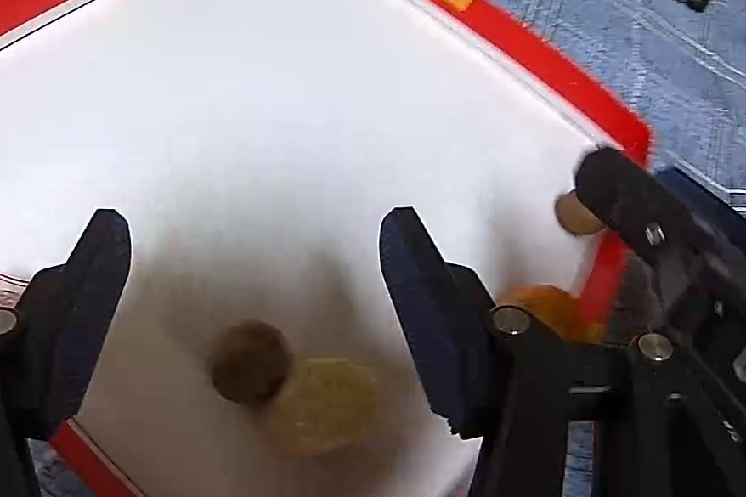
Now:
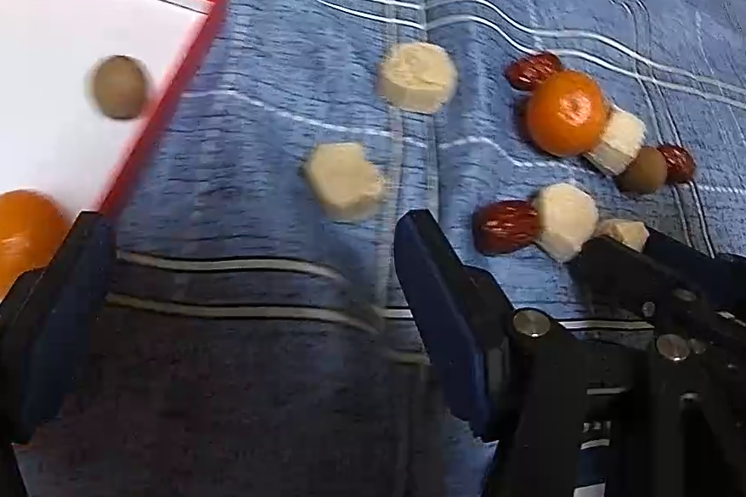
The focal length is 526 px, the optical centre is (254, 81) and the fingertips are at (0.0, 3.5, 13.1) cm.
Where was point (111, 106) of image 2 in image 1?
[569, 222]
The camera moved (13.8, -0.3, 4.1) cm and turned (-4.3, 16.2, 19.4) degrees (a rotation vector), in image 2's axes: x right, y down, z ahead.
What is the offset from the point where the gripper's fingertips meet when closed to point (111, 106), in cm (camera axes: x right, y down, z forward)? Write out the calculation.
In image 1: (569, 222)
Lens distortion: too large to triangulate
Depth ≈ 17.7 cm
Right of the camera ≈ -5.0 cm
Down from the camera ≈ 0.9 cm
From the fingertips = (right, down, depth) − fingertips = (-5.0, 0.9, 17.7) − (0.0, 3.5, 13.1) = (-5.0, -2.6, 4.6) cm
Would closing now pinch that exact spot? no
